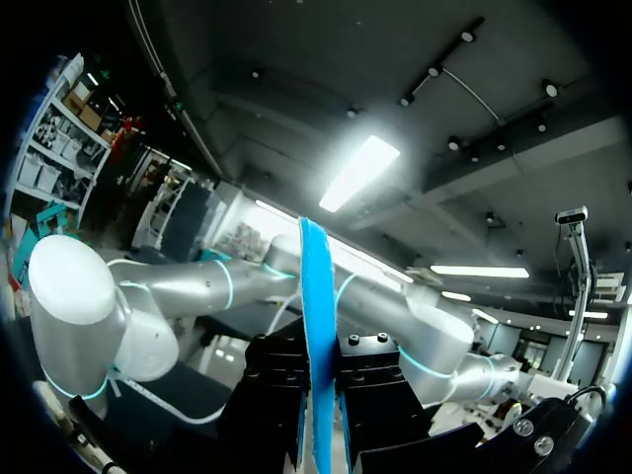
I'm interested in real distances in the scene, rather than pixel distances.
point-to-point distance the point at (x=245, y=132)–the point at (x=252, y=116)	61 cm
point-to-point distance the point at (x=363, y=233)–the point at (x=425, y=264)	172 cm
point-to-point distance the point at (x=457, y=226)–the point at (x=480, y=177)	132 cm
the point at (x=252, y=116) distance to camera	292 cm
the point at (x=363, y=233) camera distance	492 cm
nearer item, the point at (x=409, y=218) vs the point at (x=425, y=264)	the point at (x=409, y=218)
